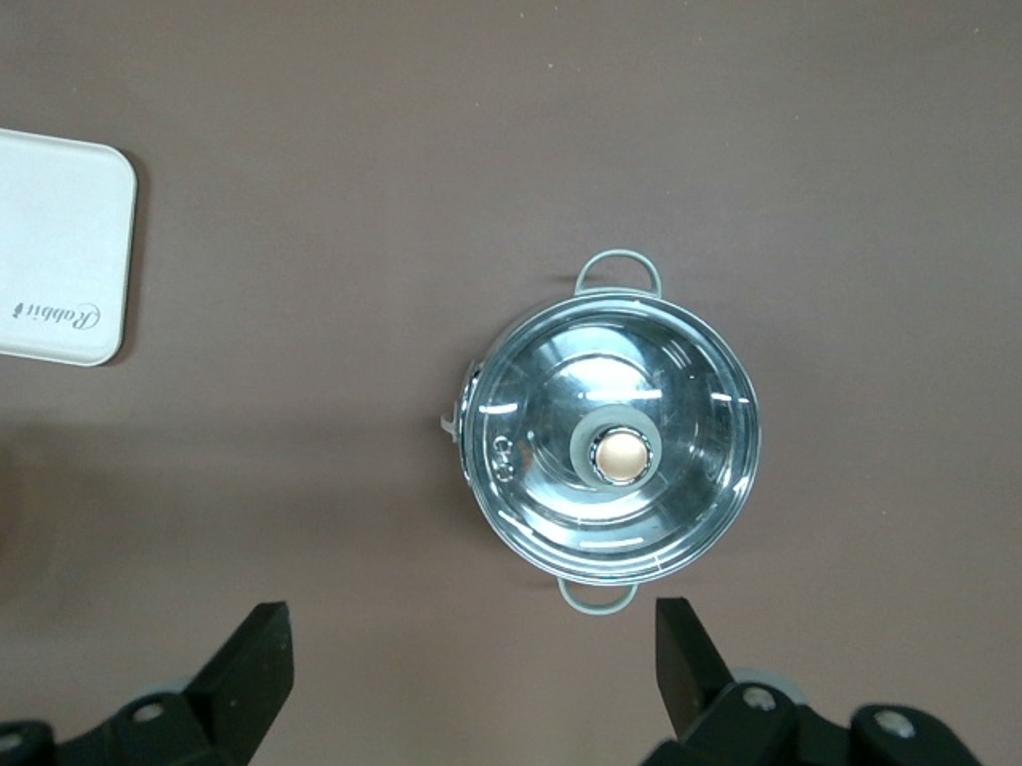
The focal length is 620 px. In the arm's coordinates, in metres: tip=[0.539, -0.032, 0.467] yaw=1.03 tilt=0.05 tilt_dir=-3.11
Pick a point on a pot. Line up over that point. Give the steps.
Pot: pixel (615, 439)
Going straight down, the gripper lands at: (511, 414)
Gap right in the picture ≈ 0.080 m
Gap up in the picture ≈ -0.002 m
Picture right, in the arm's axes = (cos(yaw), sin(yaw)) = (cos(1.03), sin(1.03)) = (0.515, 0.857)
Picture up, in the arm's axes = (-sin(yaw), cos(yaw)) = (-0.857, 0.515)
Move = gap right · picture right + gap up · picture up = 0.080 · (0.515, 0.857) + (-0.002) · (-0.857, 0.515) = (0.043, 0.068) m
New position = tip + move = (0.539, -0.032) + (0.043, 0.068) = (0.582, 0.036) m
Length of the move = √(0.043² + 0.068²) = 0.080 m
Already lined up (within 0.02 m)? 0.080 ≥ 0.02, so no
